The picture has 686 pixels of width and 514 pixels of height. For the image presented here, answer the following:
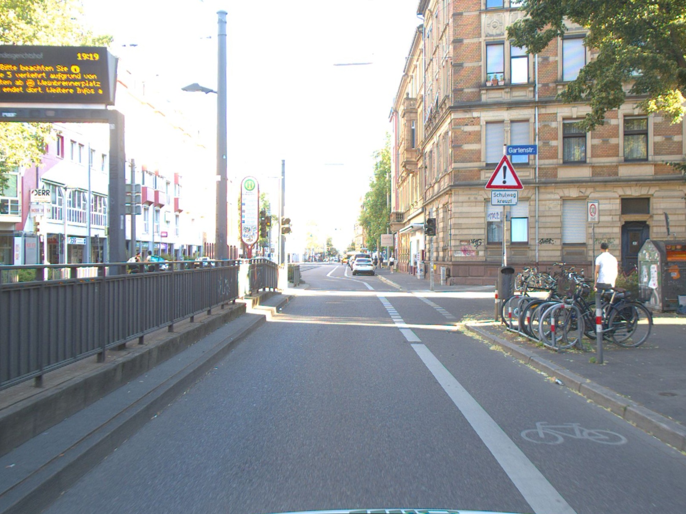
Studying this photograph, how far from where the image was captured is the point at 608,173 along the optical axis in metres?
32.1

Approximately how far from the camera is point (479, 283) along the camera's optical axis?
33668 millimetres

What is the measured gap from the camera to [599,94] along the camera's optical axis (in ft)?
62.3

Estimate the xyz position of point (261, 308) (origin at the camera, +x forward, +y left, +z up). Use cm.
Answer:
(1803, 210, -127)

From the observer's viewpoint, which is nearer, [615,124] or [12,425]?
[12,425]

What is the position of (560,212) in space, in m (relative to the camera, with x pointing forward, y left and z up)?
(32.72, -10.39, 2.02)

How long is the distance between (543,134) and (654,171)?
5267 millimetres

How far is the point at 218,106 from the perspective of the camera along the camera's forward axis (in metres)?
15.4

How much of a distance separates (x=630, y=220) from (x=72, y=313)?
29.8 m

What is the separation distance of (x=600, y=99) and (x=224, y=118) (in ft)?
34.3

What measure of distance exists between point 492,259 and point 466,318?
1675 centimetres

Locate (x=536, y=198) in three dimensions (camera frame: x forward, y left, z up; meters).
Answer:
(33.04, -9.33, 2.68)

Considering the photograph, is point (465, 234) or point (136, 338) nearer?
point (136, 338)

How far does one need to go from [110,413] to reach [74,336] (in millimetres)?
785

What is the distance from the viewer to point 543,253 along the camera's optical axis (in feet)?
108

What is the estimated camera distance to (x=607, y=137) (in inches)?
1266

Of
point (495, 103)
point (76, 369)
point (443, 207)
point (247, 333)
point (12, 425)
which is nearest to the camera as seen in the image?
point (12, 425)

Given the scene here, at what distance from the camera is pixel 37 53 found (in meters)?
7.86

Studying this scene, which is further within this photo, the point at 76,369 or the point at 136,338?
the point at 136,338

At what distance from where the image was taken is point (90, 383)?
6293 millimetres

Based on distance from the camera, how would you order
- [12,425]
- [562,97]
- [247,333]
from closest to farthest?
[12,425], [247,333], [562,97]

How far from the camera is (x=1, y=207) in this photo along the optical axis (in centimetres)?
4047

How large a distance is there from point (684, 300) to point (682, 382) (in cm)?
1080
